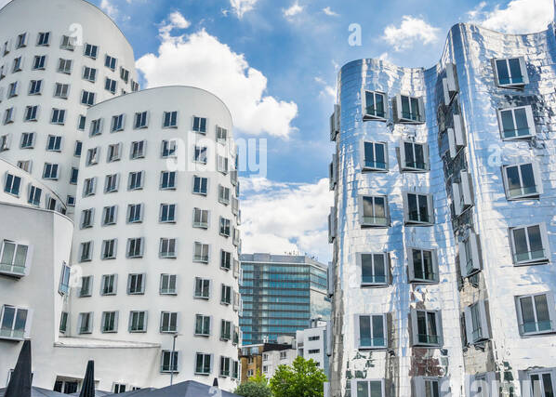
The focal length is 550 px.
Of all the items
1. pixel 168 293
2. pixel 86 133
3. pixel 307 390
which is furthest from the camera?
pixel 307 390

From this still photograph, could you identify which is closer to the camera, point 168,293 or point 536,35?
point 536,35

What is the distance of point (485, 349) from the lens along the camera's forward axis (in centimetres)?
3087

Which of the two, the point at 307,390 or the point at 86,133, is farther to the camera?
the point at 307,390

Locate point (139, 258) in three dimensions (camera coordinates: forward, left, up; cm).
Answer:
(4820, 1253, -541)

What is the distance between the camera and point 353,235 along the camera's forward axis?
3567 centimetres

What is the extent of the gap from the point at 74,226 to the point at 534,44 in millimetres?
40975

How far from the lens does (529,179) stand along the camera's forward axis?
3296 centimetres

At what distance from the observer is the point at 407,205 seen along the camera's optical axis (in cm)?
3594

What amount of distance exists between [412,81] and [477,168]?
9471mm

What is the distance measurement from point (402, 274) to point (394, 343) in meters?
4.19

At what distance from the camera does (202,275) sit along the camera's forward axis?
49.4 m

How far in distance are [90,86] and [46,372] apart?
119 feet

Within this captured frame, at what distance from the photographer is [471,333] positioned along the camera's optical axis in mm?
31650

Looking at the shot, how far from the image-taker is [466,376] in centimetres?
3148

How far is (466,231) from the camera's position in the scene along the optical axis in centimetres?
3385

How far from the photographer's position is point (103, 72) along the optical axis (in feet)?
204

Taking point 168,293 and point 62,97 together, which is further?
point 62,97

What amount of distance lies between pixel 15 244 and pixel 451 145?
2816 cm

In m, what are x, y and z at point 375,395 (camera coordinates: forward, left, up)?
(32.28, -5.36, -11.27)

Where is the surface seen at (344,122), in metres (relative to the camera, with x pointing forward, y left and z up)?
(38.56, -4.34, 5.23)

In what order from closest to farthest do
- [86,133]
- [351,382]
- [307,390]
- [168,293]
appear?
[351,382] < [168,293] < [86,133] < [307,390]

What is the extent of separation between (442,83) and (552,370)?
63.2ft
